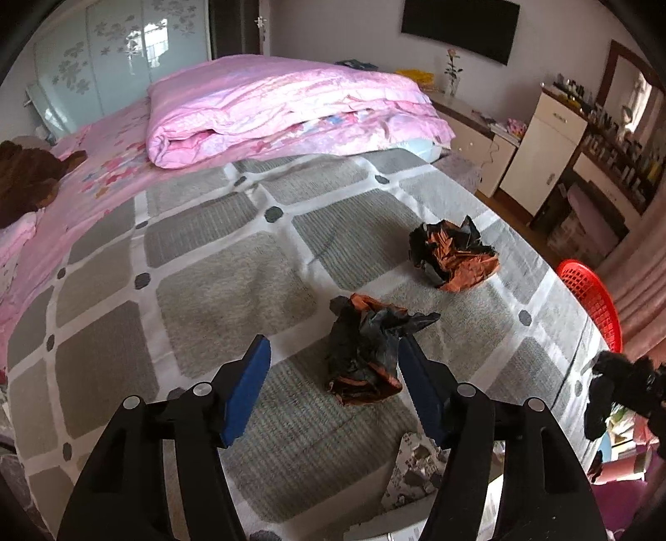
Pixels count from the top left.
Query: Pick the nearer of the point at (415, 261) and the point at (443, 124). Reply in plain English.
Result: Of the point at (415, 261) and the point at (443, 124), the lower depth value goes to the point at (415, 261).
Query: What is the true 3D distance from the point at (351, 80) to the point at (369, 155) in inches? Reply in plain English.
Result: Between the point at (351, 80) and the point at (369, 155), the distance is 23.3 in.
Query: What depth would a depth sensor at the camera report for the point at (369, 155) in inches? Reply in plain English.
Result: In camera coordinates, the point at (369, 155) has a depth of 11.5 in.
